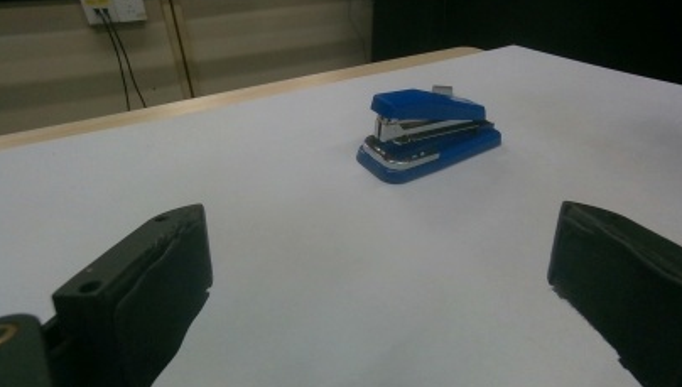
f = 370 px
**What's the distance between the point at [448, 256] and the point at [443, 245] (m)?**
0.009 m

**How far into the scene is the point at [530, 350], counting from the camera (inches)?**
6.9 in

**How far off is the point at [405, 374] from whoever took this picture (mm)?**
165 mm

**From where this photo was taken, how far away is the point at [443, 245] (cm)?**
23.2 cm

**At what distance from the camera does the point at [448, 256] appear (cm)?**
22.5 cm

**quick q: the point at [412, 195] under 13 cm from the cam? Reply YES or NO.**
NO

